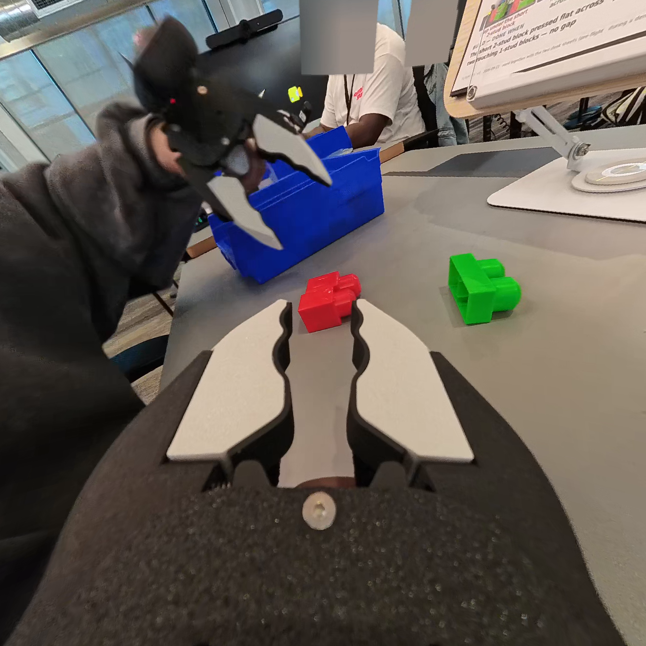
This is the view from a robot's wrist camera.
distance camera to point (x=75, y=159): 31.0 cm
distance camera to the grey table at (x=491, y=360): 19.2 cm
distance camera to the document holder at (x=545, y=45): 24.1 cm
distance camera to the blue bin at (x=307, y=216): 42.5 cm
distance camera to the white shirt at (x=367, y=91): 109.8 cm
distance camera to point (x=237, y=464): 6.3 cm
